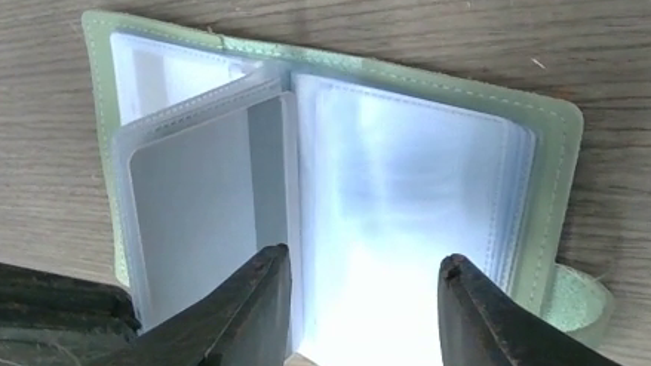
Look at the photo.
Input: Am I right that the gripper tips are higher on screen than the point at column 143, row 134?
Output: No.
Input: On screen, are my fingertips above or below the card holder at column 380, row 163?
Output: In the image, the fingertips are below the card holder at column 380, row 163.
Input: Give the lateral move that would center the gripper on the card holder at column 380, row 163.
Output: My estimate is 0.5cm to the right.
